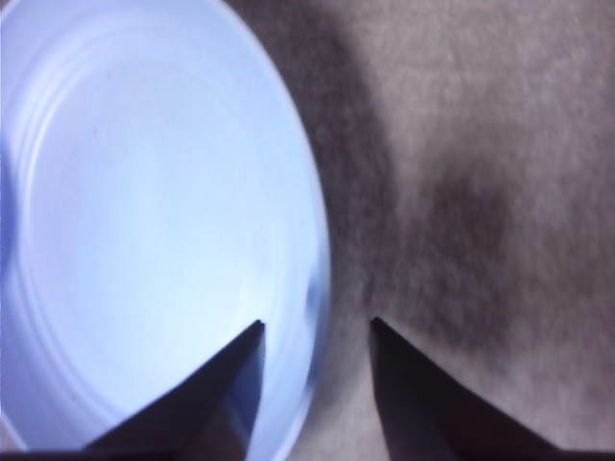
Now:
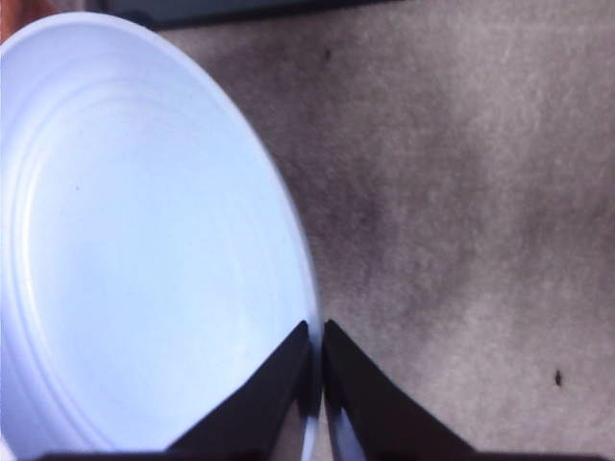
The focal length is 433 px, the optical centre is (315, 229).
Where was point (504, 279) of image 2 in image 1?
[581, 322]
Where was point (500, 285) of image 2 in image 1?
[572, 331]
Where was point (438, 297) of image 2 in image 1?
[473, 335]
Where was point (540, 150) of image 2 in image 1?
out of view
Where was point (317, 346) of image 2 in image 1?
on the gripper
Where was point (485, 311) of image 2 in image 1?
[544, 365]
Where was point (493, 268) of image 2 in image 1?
[564, 304]
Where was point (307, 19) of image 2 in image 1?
out of view
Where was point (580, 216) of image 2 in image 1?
out of view
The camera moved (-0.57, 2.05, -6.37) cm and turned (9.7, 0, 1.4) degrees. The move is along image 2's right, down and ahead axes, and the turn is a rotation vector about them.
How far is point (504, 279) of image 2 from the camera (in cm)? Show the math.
Same point in image 1: (581, 322)
Lens distortion: small
Without the rotation = (581, 322) rotated by (-9.7, 0, -1.4) degrees = (598, 395)
Parallax in y = 395 - 279 = 116 px
Pixels from centre = 395 - 229 = 166 px
Depth = (focal length · move down - pixels from centre · move ahead) / parallax = (433 · 2.05 - 166 · (-6.37)) / 116 = (887.65 - (-1057.42)) / 116 = 1945.07 / 116 = 16.8 cm
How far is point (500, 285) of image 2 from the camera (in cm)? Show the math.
Same point in image 1: (572, 331)
Lens distortion: small
Without the rotation = (572, 331) rotated by (-9.7, 0, -1.4) degrees = (590, 406)
Parallax in y = 406 - 285 = 121 px
Pixels from centre = 406 - 229 = 177 px
Depth = (focal length · move down - pixels from centre · move ahead) / parallax = (433 · 2.05 - 177 · (-6.37)) / 121 = (887.65 - (-1127.49)) / 121 = 2015.14 / 121 = 16.7 cm
